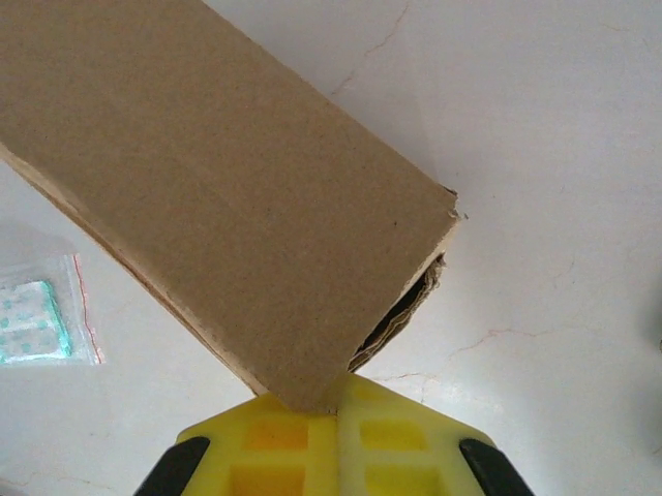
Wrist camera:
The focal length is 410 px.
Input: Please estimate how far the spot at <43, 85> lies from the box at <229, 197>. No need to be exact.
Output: About 5 cm
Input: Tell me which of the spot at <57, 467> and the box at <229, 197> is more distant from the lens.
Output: The spot at <57, 467>
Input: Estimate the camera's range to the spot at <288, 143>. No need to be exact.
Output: About 8 cm
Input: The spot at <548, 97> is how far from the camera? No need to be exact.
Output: About 20 cm
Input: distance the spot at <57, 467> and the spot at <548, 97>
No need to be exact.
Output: About 48 cm
